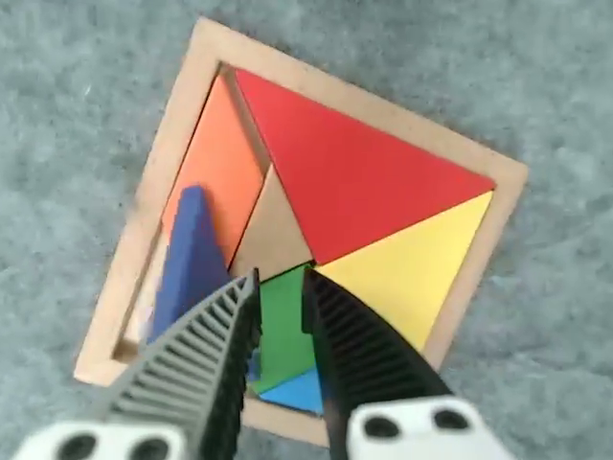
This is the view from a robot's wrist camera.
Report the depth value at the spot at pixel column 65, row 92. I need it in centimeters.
The spot at pixel column 65, row 92 is at a depth of 14.0 centimeters.
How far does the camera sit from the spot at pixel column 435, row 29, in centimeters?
From where the picture was taken, the spot at pixel column 435, row 29 is about 15.4 centimeters away.
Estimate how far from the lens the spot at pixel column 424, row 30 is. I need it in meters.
Seen from the camera, the spot at pixel column 424, row 30 lies at a depth of 0.153 meters.
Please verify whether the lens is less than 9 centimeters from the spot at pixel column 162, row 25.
No
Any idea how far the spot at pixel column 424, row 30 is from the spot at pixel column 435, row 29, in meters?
The spot at pixel column 435, row 29 lies at a distance from the spot at pixel column 424, row 30 of about 0.004 meters.
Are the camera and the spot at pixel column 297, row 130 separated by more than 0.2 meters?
No
